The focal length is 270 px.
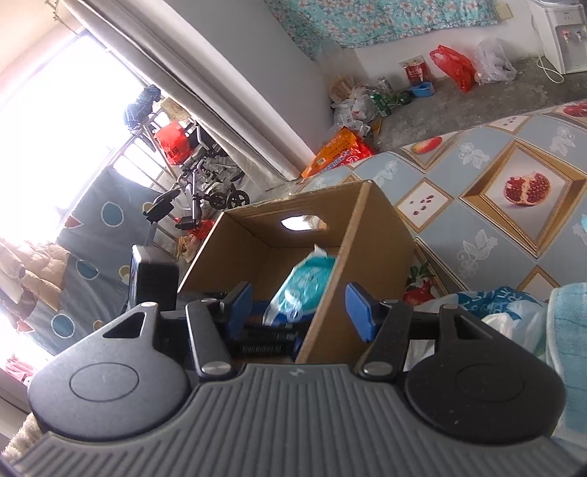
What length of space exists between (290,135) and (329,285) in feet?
4.69

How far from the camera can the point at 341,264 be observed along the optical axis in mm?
226

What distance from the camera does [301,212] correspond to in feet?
1.20

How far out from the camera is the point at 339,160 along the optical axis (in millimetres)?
1437

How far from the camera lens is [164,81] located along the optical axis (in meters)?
1.27

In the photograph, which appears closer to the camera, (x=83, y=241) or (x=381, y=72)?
(x=381, y=72)

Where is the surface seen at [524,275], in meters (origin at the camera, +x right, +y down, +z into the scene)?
(0.226, 0.049, 0.202)

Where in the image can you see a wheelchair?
(204, 183)

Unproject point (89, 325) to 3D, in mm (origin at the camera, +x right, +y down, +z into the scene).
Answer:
(-1771, 847, 1720)

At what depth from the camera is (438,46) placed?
1.09 m

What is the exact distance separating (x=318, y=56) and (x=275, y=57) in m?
0.32

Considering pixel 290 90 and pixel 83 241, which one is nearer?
pixel 290 90

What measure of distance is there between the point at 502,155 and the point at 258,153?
1.51 metres

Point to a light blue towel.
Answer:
(569, 348)

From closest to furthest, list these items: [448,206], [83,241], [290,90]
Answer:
[448,206] → [290,90] → [83,241]

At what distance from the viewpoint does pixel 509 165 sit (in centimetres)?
27.8

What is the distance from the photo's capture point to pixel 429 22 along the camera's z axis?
40.95 inches

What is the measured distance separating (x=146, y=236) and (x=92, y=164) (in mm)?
923

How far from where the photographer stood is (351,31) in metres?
1.30

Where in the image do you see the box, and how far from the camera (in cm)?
[378,250], 26.0 cm

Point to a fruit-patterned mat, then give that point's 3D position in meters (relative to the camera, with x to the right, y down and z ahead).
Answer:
(477, 206), at (0.221, -0.025, 0.288)
